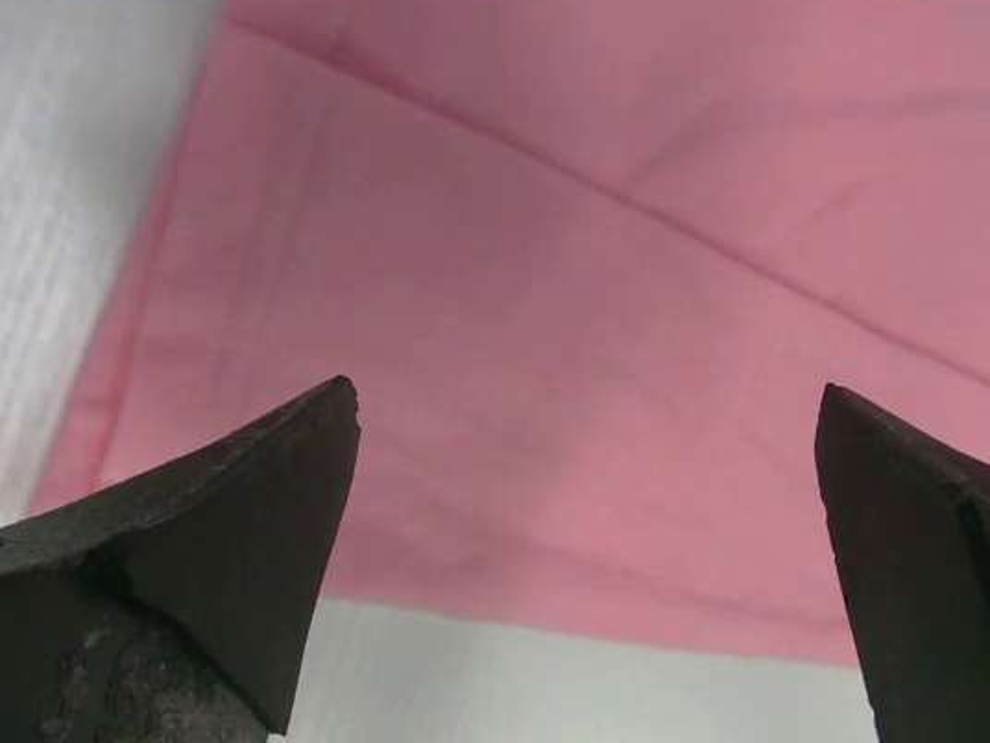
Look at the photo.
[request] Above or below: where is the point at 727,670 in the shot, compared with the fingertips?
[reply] below
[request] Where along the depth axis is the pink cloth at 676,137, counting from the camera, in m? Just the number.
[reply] 0.211
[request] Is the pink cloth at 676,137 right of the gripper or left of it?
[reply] right
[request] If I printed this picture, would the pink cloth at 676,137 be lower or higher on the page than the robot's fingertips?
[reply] higher
